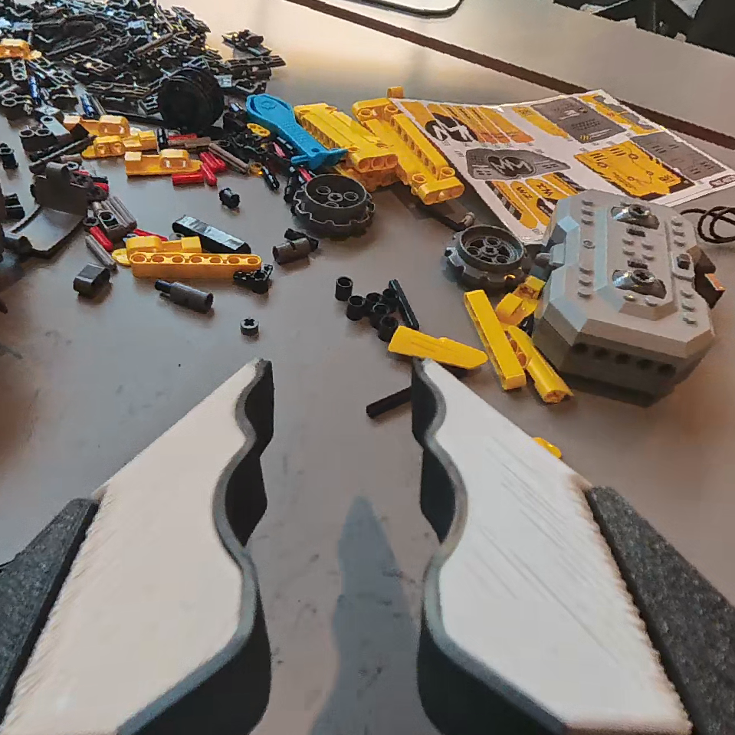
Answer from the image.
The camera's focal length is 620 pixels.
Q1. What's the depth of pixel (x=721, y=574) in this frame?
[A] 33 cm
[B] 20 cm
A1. B

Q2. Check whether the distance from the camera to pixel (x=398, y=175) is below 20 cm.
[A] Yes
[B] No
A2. B

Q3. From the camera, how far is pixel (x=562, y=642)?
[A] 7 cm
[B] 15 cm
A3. A

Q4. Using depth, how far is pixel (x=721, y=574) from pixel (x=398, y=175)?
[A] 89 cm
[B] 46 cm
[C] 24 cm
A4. C

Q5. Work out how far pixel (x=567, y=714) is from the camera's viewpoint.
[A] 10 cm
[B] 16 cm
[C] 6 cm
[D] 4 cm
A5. C

